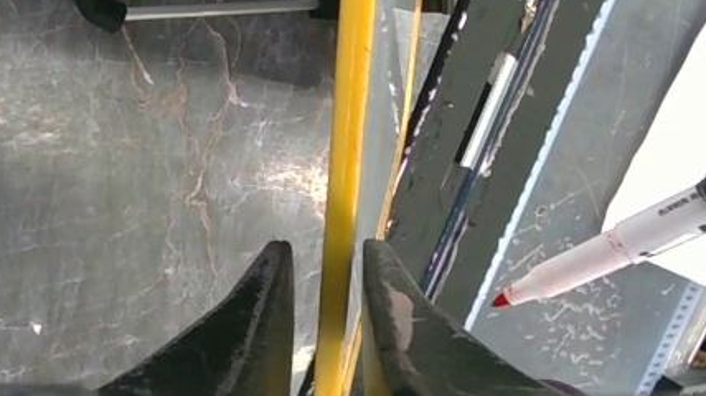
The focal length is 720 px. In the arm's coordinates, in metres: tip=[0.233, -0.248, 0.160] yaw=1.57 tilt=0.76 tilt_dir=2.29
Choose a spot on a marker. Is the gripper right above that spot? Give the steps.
Marker: at (680, 220)
Spot straight below the gripper: (86, 83)
Error right in the picture ≈ 0.061 m
Error up in the picture ≈ 0.007 m (as if seen from straight overhead; perspective puts the point's pixel below the landing spot)
Picture right, in the arm's axes = (cos(yaw), sin(yaw)) = (cos(1.57), sin(1.57)) = (0.001, 1.000)
Picture up, in the arm's axes = (-sin(yaw), cos(yaw)) = (-1.000, 0.001)
Move = error right × picture right + error up × picture up = 0.061 × (0.001, 1.000) + 0.007 × (-1.000, 0.001) = (-0.007, 0.061) m
Target = tip + move = (0.233, -0.248) + (-0.007, 0.061) = (0.226, -0.187) m
Distance to move = √((-0.007)² + 0.061²) = 0.061 m
Lined up (within 0.02 m)? 0.061 ≥ 0.02, so no
